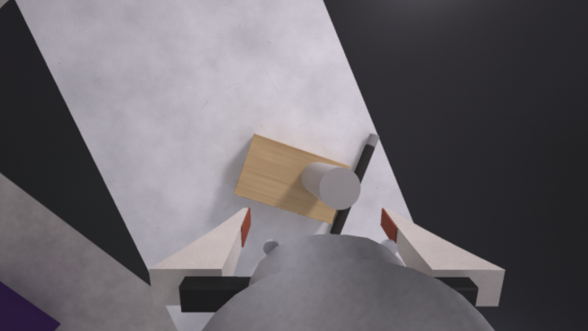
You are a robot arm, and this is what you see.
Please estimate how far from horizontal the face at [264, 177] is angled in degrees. 0
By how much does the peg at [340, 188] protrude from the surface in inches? 3
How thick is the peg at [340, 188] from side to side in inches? 1
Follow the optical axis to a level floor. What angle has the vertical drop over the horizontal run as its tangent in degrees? 81
